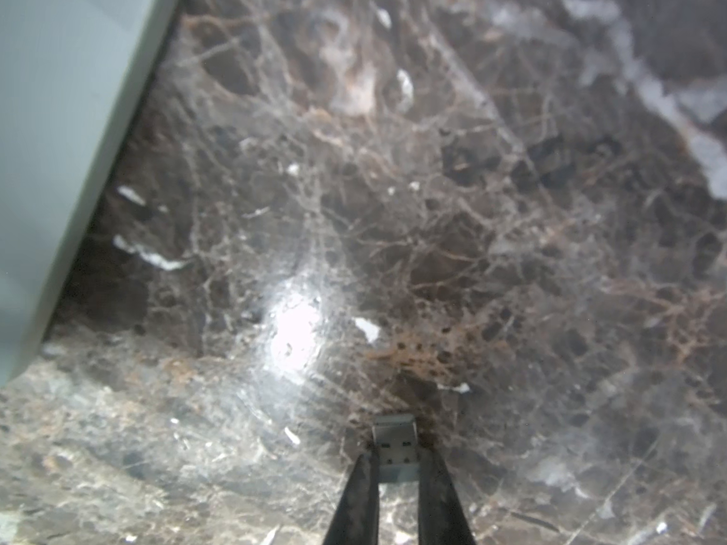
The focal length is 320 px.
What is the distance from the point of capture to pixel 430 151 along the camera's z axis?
0.07 meters

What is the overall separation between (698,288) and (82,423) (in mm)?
175

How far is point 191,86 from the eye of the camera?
0.08 m

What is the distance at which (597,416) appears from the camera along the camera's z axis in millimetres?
82

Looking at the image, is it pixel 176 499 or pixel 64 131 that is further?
pixel 176 499

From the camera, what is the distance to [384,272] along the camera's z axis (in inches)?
3.16

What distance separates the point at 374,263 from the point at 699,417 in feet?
0.33

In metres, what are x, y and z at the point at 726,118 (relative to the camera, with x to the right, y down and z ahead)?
(0.079, -0.031, 0.062)

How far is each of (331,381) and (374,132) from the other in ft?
0.20

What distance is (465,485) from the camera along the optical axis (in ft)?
0.30

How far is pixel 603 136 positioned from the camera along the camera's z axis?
0.07m

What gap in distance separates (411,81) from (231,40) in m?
0.04

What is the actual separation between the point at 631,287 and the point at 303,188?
0.275 feet

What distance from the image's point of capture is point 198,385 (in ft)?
0.31

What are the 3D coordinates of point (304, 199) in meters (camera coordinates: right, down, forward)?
(-0.014, -0.016, 0.079)

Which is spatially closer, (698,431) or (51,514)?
(698,431)

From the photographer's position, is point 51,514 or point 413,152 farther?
point 51,514

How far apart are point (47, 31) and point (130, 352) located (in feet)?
0.23

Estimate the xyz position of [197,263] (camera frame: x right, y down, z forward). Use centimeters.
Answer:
(-4.2, -0.2, 8.6)

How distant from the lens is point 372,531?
0.07 metres

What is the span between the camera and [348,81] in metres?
0.07
